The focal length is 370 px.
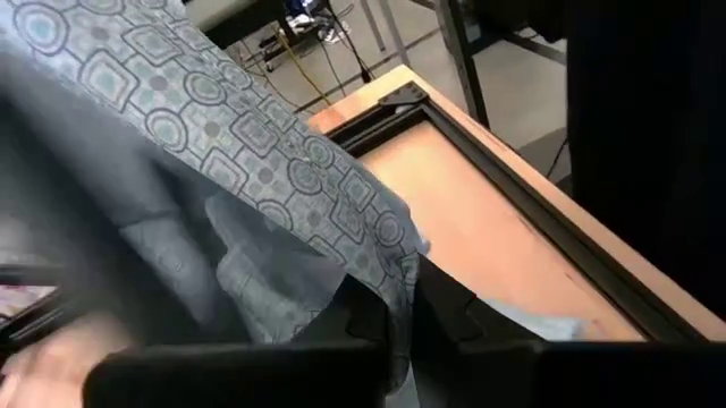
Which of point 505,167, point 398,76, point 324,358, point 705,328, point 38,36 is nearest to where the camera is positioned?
point 324,358

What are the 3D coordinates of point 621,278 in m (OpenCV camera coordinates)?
(0.166, 0.047, 0.231)

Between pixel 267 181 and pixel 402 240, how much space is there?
3.5 centimetres

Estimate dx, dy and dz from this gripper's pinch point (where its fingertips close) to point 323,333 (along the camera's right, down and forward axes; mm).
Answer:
(-16, 3, -49)

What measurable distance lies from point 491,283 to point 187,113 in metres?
0.236

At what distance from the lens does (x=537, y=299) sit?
0.240 metres

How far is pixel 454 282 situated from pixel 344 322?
30 millimetres

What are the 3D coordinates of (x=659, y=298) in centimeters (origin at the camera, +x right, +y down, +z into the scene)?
(17.3, 5.4, 20.9)

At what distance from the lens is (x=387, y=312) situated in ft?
0.228

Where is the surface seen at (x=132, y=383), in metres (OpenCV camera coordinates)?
(-0.022, 0.018, 0.036)

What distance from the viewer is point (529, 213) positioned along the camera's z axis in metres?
0.277

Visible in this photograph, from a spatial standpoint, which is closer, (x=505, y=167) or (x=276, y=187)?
(x=276, y=187)

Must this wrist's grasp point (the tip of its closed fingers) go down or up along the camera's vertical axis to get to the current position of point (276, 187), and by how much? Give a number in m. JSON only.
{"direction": "up", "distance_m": 0.022}

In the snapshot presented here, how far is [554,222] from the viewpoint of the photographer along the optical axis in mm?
269

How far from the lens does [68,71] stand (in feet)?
0.244

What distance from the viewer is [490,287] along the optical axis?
0.258 m

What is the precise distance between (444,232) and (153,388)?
28.1 cm

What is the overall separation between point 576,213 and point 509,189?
5.2 centimetres

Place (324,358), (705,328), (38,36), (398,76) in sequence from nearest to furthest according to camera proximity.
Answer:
(324,358)
(38,36)
(705,328)
(398,76)

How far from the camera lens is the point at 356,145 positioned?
40.7cm

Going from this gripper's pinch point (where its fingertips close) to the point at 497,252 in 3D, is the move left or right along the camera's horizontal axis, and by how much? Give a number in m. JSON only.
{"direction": "right", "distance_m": 0.092}

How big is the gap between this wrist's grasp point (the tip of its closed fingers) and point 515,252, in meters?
0.189

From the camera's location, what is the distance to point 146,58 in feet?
0.255

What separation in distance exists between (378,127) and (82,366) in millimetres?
407

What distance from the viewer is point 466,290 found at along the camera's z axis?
3.06 inches

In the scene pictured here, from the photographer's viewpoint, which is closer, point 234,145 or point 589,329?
point 234,145

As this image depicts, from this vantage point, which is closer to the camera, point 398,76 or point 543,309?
point 543,309
